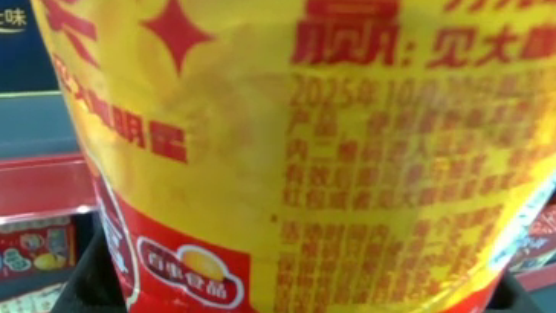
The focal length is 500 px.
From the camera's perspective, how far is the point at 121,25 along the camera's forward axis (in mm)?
42

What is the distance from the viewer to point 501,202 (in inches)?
2.04

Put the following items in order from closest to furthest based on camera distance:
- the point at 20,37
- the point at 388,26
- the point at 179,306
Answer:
the point at 388,26, the point at 179,306, the point at 20,37

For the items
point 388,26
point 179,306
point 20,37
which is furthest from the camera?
point 20,37

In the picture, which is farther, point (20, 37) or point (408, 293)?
point (20, 37)

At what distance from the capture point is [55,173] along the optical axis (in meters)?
0.294

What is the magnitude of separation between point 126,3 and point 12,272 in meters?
0.691

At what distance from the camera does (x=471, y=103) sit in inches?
1.72

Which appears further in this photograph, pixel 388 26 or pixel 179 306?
pixel 179 306

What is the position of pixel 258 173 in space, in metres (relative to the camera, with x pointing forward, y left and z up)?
(0.047, 0.002, -0.002)

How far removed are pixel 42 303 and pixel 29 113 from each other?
0.329 meters

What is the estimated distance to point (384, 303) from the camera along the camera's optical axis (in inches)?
2.26

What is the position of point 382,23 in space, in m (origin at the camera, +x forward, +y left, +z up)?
(0.039, -0.008, 0.010)

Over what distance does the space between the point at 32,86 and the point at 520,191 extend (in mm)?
327

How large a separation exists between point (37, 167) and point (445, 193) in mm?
288

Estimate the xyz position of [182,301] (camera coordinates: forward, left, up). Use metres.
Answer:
(0.060, 0.012, -0.018)

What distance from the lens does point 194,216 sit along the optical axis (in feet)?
0.170

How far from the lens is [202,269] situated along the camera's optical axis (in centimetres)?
5.6

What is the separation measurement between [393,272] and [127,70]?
0.035m

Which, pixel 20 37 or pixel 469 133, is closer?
pixel 469 133

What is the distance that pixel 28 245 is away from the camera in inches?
24.01

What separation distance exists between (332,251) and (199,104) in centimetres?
2.1

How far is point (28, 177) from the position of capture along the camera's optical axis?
11.34 inches
